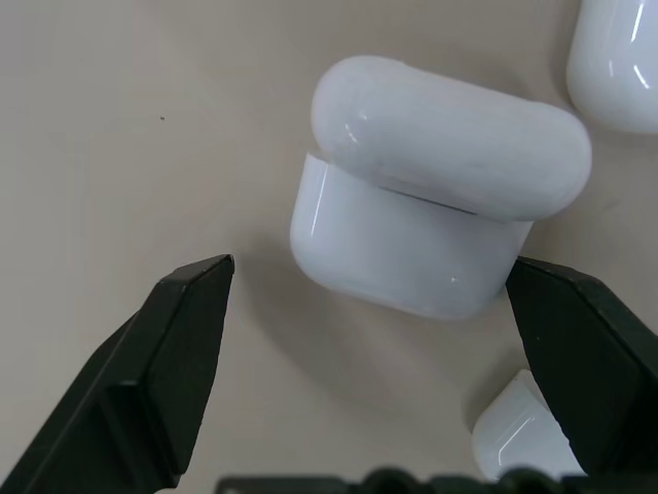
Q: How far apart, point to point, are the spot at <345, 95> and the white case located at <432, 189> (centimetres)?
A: 2 cm
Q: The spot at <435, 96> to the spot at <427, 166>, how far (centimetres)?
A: 1 cm
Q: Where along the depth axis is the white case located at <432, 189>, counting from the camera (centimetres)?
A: 7 cm
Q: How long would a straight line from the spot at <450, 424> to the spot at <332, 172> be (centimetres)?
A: 8 cm
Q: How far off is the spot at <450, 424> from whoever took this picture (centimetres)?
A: 11 cm
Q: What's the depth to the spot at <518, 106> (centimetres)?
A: 7 cm
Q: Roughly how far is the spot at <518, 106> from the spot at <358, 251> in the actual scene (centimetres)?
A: 4 cm
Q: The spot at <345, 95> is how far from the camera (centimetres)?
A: 7 cm
